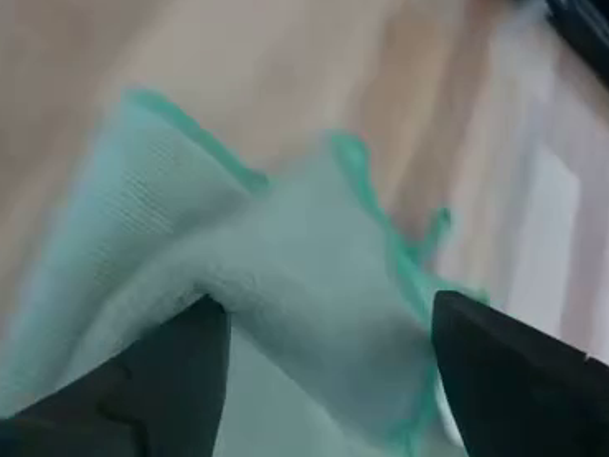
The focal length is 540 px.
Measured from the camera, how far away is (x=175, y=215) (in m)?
0.189

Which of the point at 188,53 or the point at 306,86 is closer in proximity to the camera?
the point at 188,53

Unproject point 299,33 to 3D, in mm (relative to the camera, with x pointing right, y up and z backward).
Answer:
(-3, 91, -246)

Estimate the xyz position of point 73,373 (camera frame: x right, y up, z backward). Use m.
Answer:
(-0.069, -0.043, -0.157)

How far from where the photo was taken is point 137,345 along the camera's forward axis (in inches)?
3.06

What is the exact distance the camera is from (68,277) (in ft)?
0.538

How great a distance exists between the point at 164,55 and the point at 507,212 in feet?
0.671

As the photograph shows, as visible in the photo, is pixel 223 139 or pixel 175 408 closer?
pixel 175 408

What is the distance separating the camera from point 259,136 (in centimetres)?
21.9

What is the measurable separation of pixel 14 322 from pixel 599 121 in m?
0.403

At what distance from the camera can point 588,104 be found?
0.393m

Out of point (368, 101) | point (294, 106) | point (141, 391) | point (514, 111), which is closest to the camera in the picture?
point (141, 391)

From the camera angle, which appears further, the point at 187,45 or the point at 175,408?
the point at 187,45

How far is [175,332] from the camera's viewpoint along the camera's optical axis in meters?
0.083

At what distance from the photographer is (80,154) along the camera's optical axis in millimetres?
175

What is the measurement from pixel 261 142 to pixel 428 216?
3.78 inches

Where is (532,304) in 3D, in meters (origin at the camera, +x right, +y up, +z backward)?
(0.124, -0.041, -0.296)

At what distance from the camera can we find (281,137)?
8.88 inches

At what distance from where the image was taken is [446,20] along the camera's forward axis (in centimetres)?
31.7

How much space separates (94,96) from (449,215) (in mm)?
179

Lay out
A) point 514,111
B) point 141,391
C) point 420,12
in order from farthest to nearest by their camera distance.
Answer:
point 514,111 → point 420,12 → point 141,391

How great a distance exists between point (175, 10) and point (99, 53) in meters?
0.041

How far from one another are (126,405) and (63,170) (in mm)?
131
